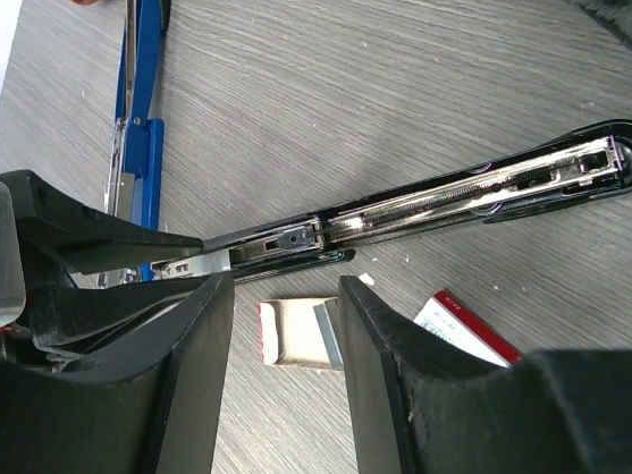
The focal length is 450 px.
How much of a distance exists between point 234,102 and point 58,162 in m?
0.27

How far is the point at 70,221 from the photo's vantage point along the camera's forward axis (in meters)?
0.19

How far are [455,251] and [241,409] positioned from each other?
0.592ft

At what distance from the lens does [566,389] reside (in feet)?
0.11

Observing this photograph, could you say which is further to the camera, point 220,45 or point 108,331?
point 220,45

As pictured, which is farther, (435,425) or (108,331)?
(108,331)

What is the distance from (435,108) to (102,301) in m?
0.18

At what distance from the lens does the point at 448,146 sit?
22.2 cm

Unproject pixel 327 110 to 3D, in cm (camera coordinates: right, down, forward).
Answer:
(0.7, -7.5, 26.4)

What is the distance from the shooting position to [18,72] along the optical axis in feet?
1.75

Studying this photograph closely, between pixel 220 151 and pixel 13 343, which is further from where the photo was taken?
pixel 220 151

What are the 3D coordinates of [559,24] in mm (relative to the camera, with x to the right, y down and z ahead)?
(105, -92, 195)

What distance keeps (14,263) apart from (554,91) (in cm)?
21.3

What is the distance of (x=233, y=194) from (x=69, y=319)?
0.520 feet

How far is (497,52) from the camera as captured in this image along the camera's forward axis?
0.21 metres

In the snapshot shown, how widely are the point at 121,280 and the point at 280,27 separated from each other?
0.24m

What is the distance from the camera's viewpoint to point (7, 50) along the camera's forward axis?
1.921 ft

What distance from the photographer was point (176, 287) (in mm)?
233

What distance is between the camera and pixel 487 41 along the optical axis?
21.2 centimetres

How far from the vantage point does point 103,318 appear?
19.1 centimetres

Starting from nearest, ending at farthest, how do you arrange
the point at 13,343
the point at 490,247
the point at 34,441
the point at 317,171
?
the point at 34,441 < the point at 13,343 < the point at 490,247 < the point at 317,171

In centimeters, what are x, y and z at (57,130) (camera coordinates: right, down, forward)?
(-28.3, -11.6, 46.7)

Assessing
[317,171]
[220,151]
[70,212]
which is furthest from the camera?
[220,151]
